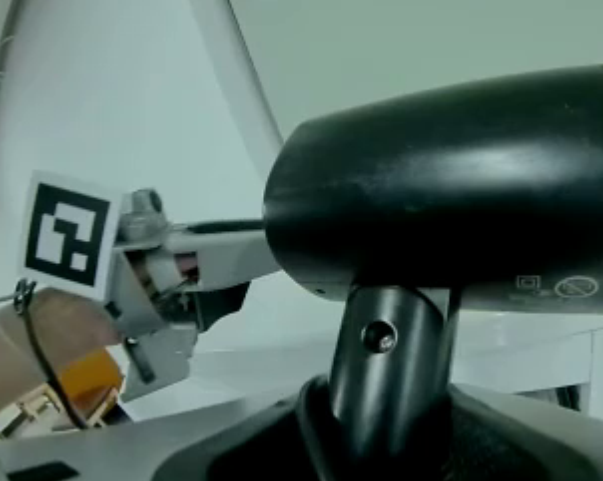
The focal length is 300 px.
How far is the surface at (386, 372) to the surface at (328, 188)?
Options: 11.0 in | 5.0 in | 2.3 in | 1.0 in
2.3 in
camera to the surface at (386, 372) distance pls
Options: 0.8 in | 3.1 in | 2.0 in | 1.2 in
3.1 in
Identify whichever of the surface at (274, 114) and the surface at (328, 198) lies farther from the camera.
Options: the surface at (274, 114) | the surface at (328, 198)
the surface at (274, 114)
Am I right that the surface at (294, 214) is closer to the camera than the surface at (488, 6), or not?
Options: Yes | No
Yes
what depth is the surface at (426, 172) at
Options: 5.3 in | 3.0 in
3.0 in
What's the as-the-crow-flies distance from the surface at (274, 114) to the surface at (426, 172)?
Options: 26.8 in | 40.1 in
40.1 in
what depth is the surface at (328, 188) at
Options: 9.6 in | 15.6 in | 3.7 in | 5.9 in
3.7 in
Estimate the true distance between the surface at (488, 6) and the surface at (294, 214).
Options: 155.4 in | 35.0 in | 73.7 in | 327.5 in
35.0 in
